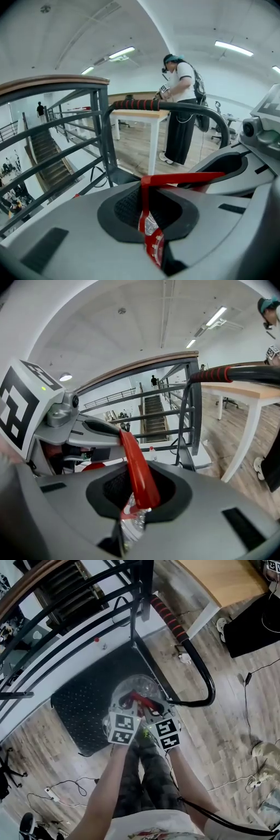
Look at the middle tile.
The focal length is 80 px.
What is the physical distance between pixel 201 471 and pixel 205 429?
2.795 feet

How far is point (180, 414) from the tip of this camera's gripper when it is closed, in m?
0.401

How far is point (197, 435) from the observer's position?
2.119ft

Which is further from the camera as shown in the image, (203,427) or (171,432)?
(203,427)

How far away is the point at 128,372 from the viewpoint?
55.4 cm

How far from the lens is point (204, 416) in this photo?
163.2 centimetres

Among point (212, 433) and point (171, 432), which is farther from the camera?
point (212, 433)

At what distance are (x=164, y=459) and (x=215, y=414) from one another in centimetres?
177.2

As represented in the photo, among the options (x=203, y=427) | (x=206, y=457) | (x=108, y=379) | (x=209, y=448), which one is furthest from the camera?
(x=203, y=427)

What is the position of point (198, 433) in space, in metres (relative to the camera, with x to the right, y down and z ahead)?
(0.521, 0.123, 0.638)

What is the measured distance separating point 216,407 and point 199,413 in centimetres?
215.2

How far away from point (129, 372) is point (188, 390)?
0.423 metres

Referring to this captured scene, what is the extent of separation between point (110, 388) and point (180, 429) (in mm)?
7681

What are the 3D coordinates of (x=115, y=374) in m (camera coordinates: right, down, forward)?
(-0.184, -0.341, 0.567)

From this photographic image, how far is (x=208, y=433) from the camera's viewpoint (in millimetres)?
1101

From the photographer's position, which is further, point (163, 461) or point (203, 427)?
point (203, 427)

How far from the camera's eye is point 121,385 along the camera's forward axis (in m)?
6.867

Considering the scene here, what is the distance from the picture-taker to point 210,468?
623mm

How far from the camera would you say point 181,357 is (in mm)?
442

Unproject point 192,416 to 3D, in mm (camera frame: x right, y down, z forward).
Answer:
(478, -38, 675)

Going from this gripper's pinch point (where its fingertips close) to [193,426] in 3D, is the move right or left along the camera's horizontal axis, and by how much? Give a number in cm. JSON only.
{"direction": "right", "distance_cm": 49.2}

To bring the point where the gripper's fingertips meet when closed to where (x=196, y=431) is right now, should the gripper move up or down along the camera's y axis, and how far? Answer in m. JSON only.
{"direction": "down", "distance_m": 0.043}

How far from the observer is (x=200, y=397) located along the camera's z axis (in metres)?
0.531

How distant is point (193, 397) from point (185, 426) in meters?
0.609

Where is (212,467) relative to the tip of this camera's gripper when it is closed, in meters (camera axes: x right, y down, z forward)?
(0.760, 0.441, 0.522)

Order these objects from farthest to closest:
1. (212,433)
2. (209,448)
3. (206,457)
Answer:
1. (212,433)
2. (209,448)
3. (206,457)

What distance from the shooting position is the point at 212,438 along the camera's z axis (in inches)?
38.73
